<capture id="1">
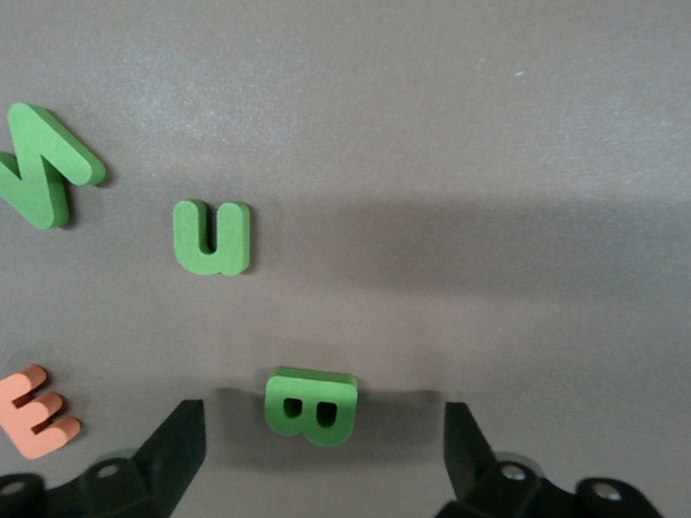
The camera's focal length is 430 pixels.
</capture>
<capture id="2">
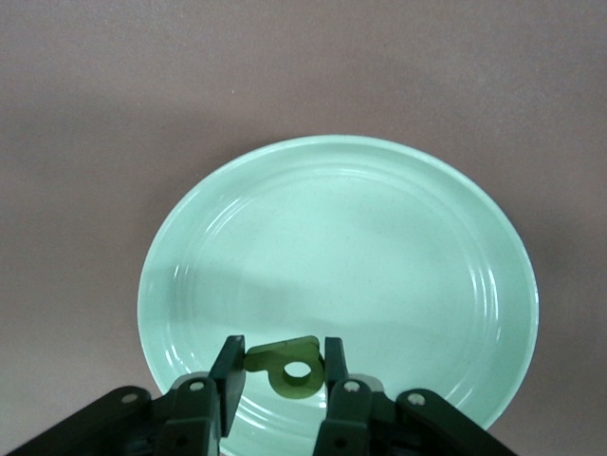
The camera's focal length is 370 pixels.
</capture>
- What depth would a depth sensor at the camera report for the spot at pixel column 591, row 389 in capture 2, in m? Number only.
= 0.214
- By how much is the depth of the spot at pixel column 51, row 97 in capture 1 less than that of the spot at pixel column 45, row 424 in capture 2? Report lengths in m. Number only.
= 0.104
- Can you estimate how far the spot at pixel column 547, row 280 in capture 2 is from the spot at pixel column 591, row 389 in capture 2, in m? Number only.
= 0.079
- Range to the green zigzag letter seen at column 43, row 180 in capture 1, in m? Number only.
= 0.140
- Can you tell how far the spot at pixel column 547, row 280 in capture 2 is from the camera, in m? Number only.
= 0.195
